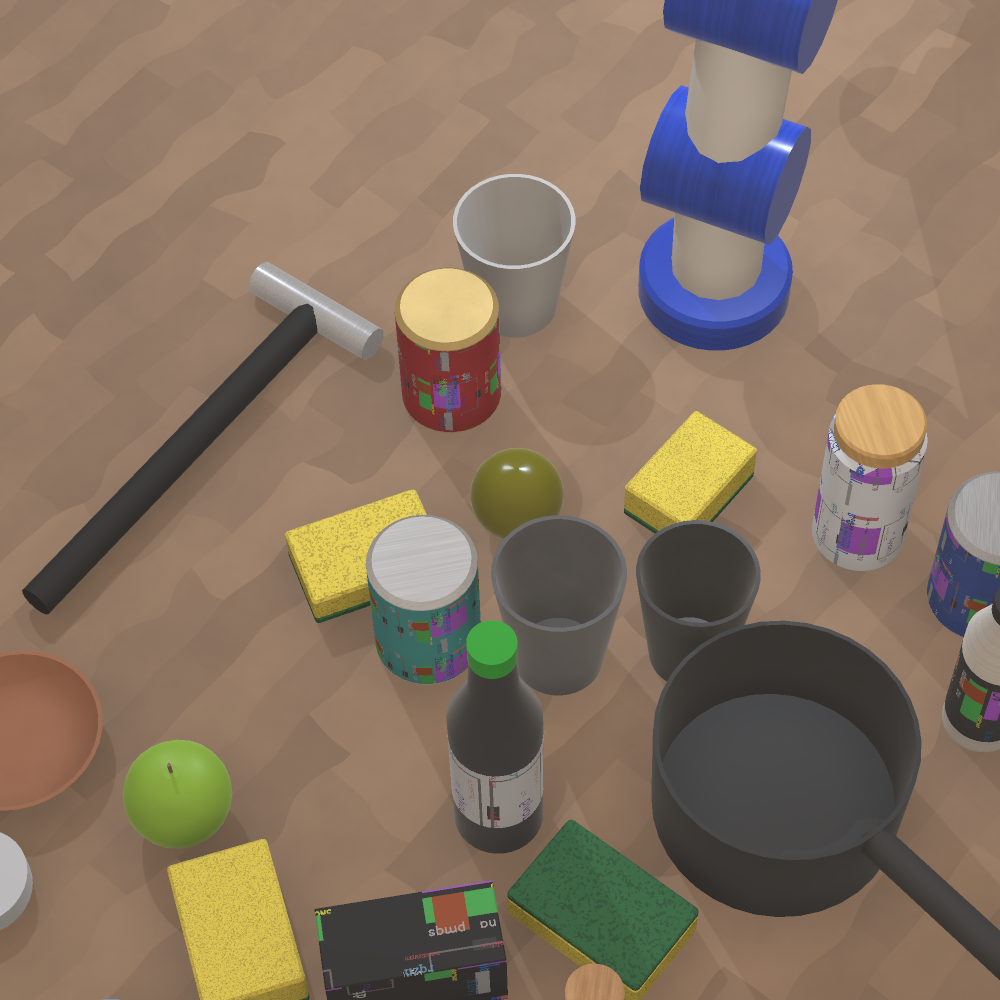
Depth reading at the cup near (559,593)?
~163 cm.
What's the distance to the surface at (226,467) from the camera position?
~173 cm.
Guess how far the surface at (814,885) is from the lens.
~149 cm.
camera to the hammer near (207,423) distance pls
~172 cm.
